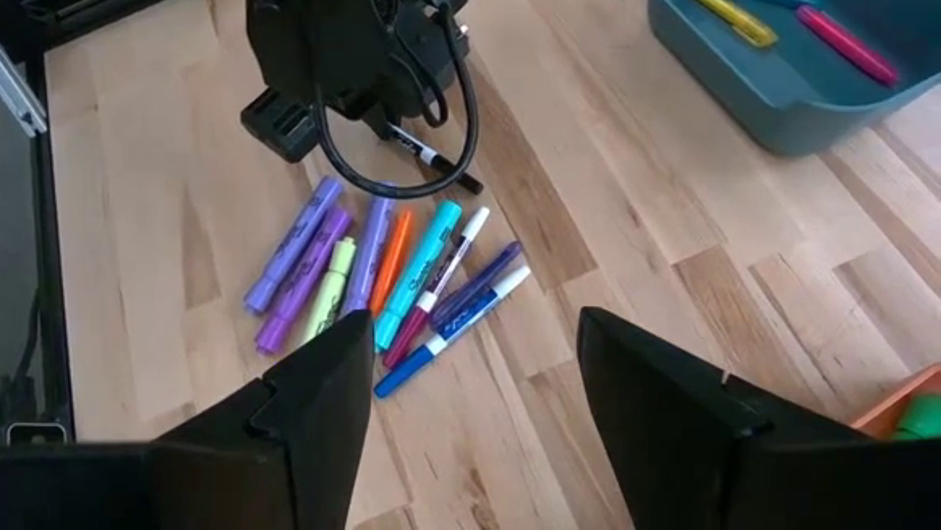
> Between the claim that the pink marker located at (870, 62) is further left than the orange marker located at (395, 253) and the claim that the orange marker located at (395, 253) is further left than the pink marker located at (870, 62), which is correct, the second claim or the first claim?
The second claim
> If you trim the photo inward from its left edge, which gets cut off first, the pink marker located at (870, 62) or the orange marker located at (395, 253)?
The orange marker
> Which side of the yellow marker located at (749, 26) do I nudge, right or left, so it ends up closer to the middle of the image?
Right
